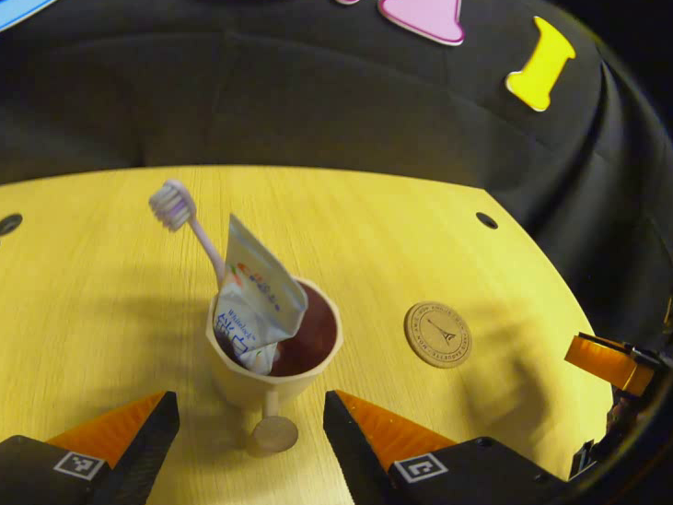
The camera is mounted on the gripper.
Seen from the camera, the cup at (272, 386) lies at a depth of 13.3 centimeters.
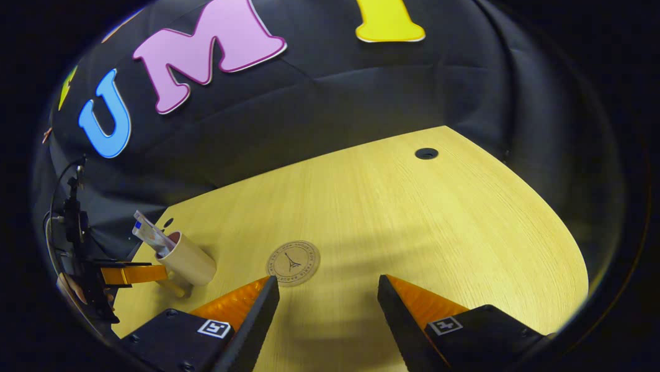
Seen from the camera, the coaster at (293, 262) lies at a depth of 28.2 centimeters.
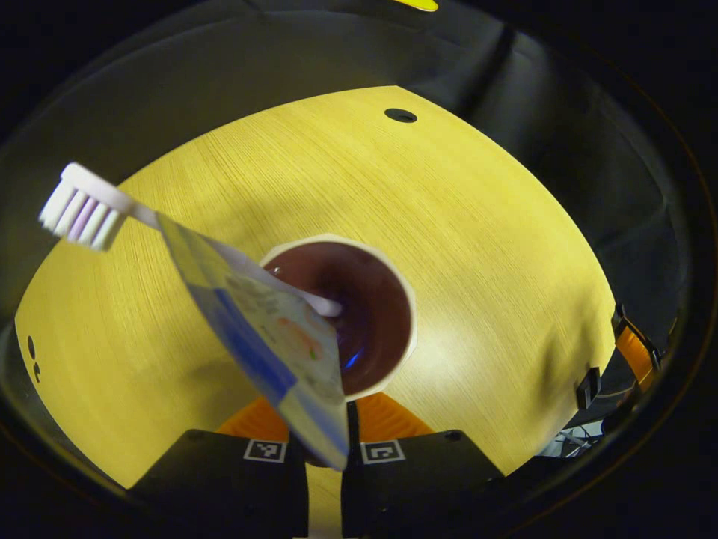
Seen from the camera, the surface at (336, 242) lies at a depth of 9.9 centimeters.
